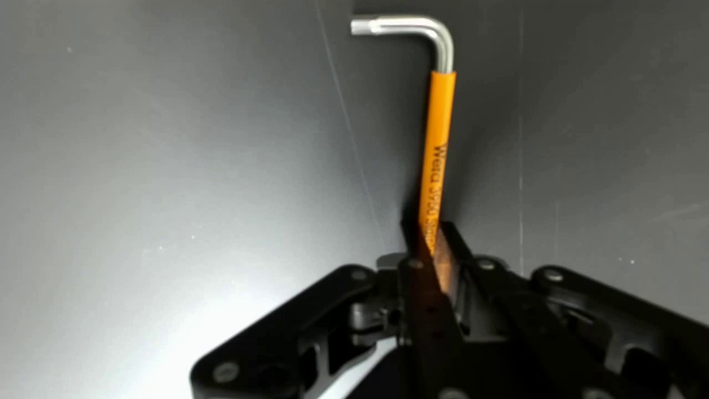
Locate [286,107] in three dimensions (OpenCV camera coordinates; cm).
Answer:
(-2.5, -3.3, 14.3)

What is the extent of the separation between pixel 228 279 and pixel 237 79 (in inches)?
3.44

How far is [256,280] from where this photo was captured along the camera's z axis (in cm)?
18.0

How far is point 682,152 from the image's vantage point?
0.546 feet

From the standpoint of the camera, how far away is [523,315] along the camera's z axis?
0.313 feet

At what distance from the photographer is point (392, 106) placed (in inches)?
5.74

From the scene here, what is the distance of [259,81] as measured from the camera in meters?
0.14

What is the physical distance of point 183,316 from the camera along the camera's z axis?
0.19 metres

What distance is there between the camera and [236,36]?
0.13 m

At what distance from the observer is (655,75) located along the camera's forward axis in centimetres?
14.9

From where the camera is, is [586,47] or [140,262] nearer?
[586,47]

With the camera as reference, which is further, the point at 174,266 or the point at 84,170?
the point at 174,266

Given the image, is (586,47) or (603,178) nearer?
(586,47)

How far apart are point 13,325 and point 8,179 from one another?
76 mm

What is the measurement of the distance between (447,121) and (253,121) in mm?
69

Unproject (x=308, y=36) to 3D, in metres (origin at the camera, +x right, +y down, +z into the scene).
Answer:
(-0.016, -0.053, 0.131)

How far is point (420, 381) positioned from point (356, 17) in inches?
4.24

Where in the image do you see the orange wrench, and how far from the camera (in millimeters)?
(437, 144), 148 millimeters
